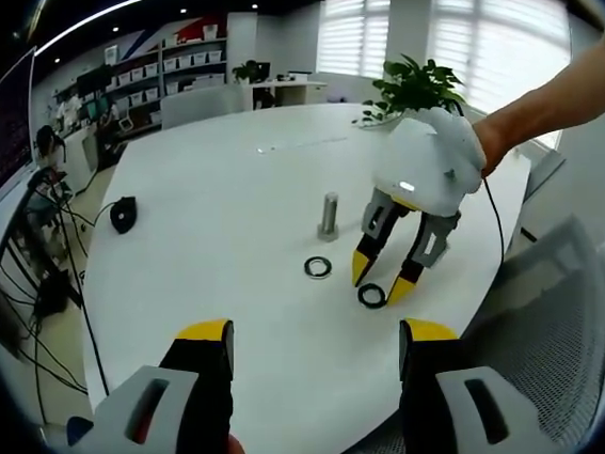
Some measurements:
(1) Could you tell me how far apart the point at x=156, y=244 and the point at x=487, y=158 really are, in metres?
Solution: 0.445
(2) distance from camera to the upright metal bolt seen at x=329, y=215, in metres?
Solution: 0.303
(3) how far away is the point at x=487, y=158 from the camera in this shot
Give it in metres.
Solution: 0.153
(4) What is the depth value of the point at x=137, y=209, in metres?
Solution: 0.374
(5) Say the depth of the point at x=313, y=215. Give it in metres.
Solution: 0.371
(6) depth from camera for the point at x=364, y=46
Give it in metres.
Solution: 2.524
